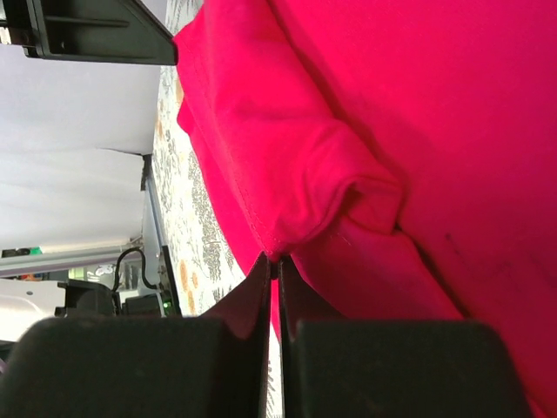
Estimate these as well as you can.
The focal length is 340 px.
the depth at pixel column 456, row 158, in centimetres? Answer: Somewhere near 9.1 centimetres.
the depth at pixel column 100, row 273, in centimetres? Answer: Somewhere near 81.8 centimetres.
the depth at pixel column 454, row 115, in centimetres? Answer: Somewhere near 9.0 centimetres.
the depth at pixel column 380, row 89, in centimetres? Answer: Somewhere near 11.2 centimetres.
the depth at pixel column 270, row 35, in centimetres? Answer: Somewhere near 15.5 centimetres.
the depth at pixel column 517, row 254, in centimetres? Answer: Somewhere near 8.0 centimetres.
